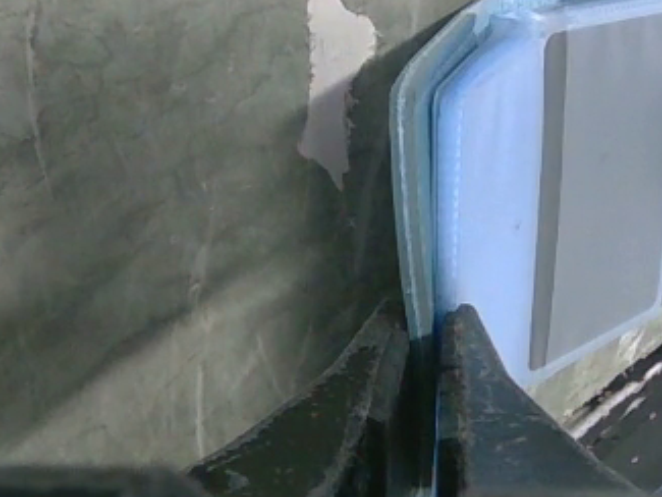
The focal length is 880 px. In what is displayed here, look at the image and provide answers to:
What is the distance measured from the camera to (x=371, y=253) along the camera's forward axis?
18.6 cm

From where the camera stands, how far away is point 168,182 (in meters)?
0.151

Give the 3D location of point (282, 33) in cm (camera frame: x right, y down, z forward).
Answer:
(-0.8, -3.7, 15.5)

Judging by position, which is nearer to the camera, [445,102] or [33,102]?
[33,102]

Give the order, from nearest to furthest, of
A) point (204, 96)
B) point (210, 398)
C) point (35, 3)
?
point (35, 3)
point (204, 96)
point (210, 398)

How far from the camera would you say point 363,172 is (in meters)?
0.177

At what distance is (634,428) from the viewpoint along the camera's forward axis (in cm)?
28.4

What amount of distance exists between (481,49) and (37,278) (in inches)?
3.60

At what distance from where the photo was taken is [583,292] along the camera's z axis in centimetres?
21.9

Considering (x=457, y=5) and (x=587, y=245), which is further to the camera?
(x=587, y=245)

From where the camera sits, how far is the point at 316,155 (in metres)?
0.168

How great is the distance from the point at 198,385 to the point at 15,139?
0.058m

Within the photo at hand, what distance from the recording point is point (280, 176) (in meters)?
0.165

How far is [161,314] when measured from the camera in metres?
0.160

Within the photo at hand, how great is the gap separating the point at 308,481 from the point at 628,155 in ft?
0.530

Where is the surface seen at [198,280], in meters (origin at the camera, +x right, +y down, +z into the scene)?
(-0.023, 0.005, 0.162)

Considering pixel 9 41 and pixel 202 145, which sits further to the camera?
pixel 202 145

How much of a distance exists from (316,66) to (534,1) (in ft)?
0.185

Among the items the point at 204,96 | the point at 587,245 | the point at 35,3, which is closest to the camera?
the point at 35,3

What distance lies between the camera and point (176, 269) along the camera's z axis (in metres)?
0.158

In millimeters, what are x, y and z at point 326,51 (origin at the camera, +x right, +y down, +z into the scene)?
(0, -36, 162)

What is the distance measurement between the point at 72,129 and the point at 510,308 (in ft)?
0.341

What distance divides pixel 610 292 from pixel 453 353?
0.128 m
